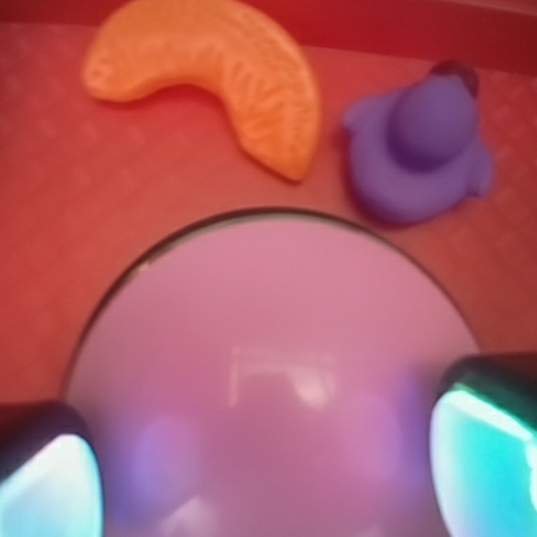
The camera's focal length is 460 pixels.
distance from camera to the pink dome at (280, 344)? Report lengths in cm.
Maybe 7.5 centimeters.
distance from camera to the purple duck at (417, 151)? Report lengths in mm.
Maybe 93 millimeters.
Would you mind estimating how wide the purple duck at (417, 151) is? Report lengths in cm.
Close to 2.7 centimeters.
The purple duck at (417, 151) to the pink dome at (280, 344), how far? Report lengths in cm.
They're about 5.0 centimeters apart.
